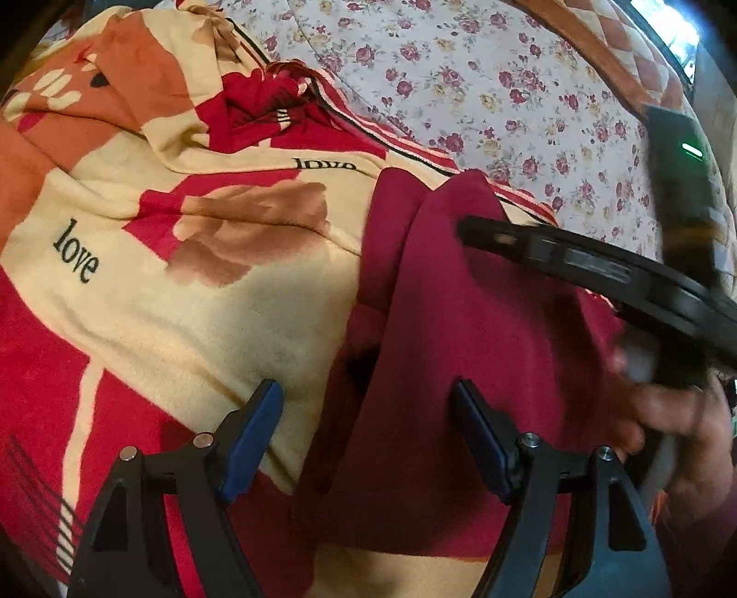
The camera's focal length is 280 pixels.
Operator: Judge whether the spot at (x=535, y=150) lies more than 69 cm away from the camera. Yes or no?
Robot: No.
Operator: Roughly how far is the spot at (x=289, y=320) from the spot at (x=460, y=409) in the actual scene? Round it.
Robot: 9 cm.
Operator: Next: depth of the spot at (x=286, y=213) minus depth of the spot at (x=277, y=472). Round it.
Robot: 7 cm.
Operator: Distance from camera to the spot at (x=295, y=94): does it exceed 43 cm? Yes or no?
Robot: No.
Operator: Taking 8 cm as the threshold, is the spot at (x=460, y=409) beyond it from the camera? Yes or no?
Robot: Yes.
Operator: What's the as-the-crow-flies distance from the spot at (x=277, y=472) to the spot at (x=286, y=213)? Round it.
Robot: 14 cm.
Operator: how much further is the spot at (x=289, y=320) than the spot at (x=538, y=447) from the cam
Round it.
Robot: 7 cm.
